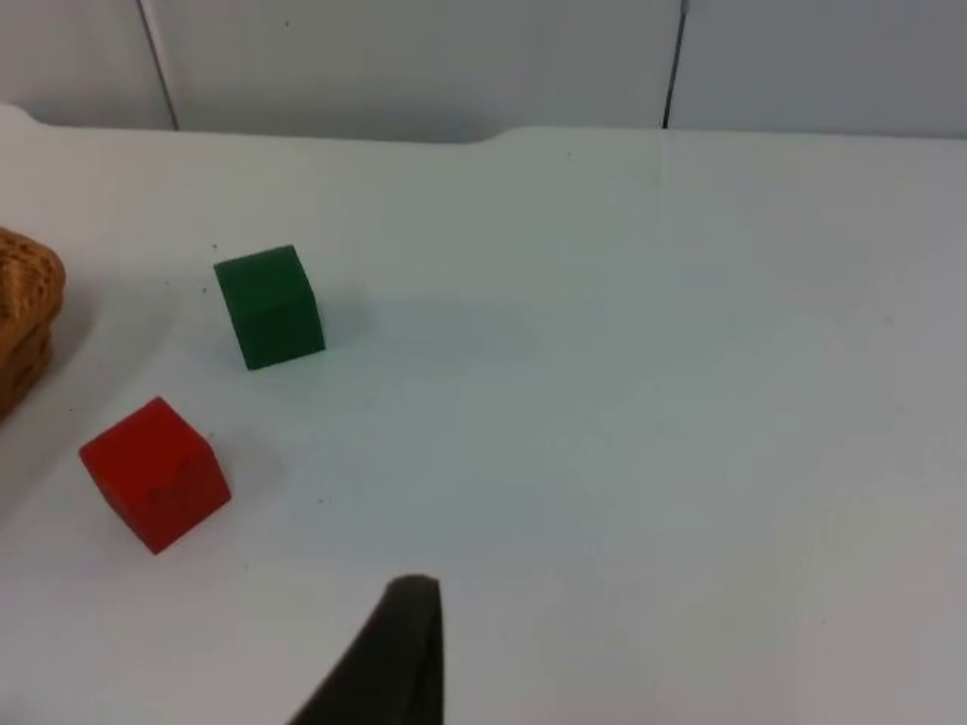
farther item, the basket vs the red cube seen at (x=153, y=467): the basket
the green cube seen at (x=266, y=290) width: 4.8cm
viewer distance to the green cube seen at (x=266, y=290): 54.5cm
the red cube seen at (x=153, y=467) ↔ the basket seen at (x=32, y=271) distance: 16.6cm
